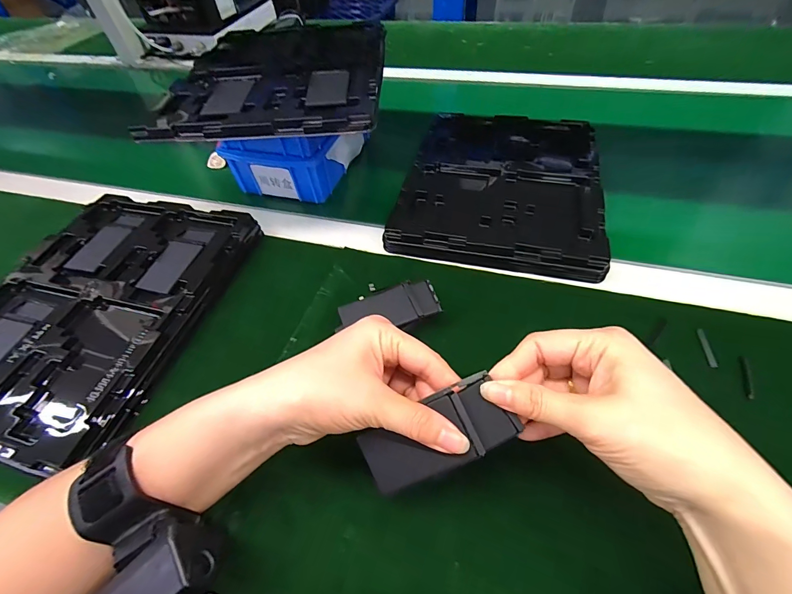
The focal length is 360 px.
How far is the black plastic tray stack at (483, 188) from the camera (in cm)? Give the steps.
Edge pixels: (382, 233), (607, 232)
Physical span ≈ 26.2 cm
Span in pixels = √((607 - 382)² + (233 - 232)²) = 225 px
Depth = focal length · physical span / span in pixels = 360 · 26.2 / 225 = 41.9 cm
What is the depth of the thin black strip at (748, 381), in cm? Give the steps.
Edge pixels: (744, 357), (750, 400)
Physical span ≈ 3.4 cm
Span in pixels = √((750 - 744)² + (400 - 357)²) = 43 px
Depth = focal length · physical span / span in pixels = 360 · 3.4 / 43 = 28.5 cm
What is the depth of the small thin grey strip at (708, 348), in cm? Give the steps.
Edge pixels: (698, 328), (714, 368)
Physical span ≈ 3.5 cm
Span in pixels = √((714 - 698)² + (368 - 328)²) = 43 px
Depth = focal length · physical span / span in pixels = 360 · 3.5 / 43 = 29.3 cm
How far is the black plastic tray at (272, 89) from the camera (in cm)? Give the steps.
Edge pixels: (129, 128), (376, 114)
Physical span ≈ 26.6 cm
Span in pixels = √((376 - 129)² + (128 - 114)²) = 247 px
Depth = focal length · physical span / span in pixels = 360 · 26.6 / 247 = 38.8 cm
